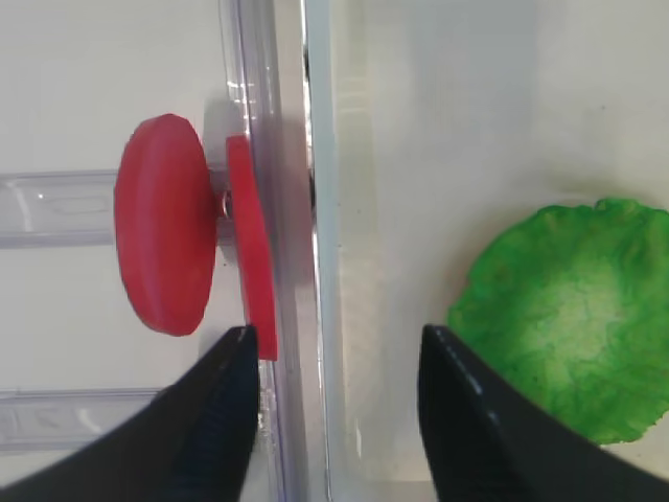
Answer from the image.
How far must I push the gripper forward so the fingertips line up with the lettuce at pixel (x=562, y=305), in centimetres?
9.1 centimetres forward.
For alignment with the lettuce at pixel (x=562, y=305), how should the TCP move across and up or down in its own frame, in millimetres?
98 millimetres to the right, 42 millimetres down.
